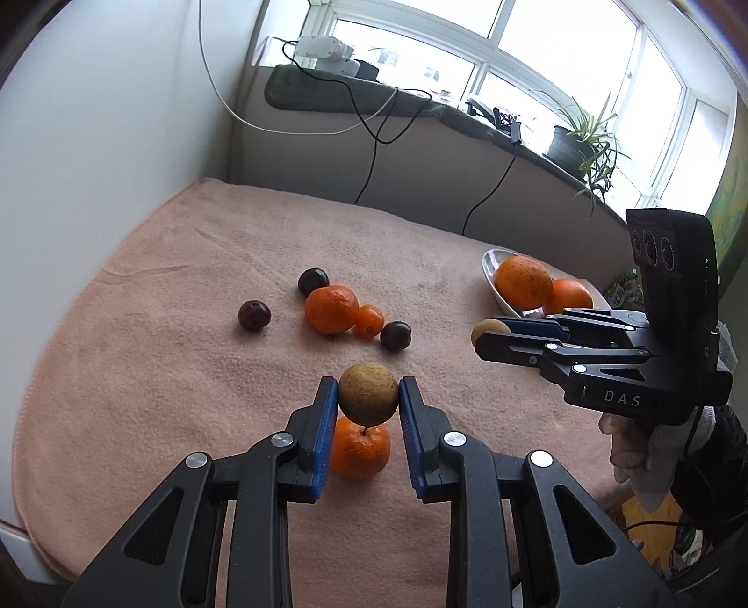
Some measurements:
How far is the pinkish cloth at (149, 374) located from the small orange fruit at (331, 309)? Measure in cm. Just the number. 13.6
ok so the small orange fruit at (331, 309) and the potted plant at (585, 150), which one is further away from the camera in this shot potted plant
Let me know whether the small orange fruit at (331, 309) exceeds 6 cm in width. No.
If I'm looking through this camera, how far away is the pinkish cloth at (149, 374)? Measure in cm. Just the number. 14.3
